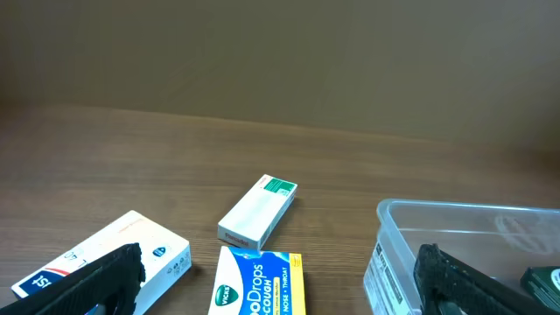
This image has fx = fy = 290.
Input: For this frame, decide whether the end effector is aligned with the white box at (246, 227) to within 2 inches. Write 1 for yes and 0 for no.
Output: 0
Input: How much more forward travel do the fingers need to be level with the white box at (246, 227) in inches? A rough figure will do. Leave out the unit.
Output: 7
